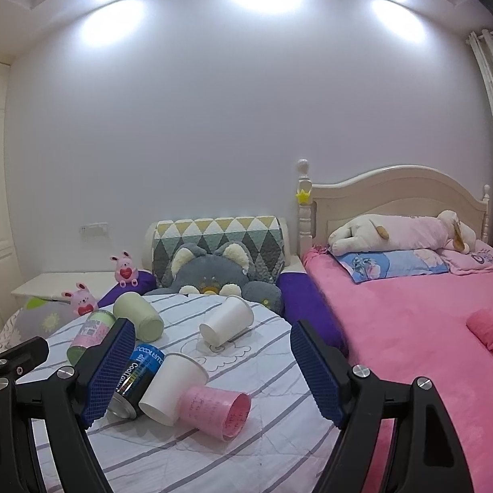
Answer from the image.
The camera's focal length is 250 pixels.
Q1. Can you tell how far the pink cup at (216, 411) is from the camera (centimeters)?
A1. 23.6 centimeters

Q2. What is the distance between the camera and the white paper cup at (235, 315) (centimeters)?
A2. 44.1 centimeters

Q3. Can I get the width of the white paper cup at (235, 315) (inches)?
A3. 2.4 inches

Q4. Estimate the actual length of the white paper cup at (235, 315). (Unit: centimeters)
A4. 10.4 centimeters

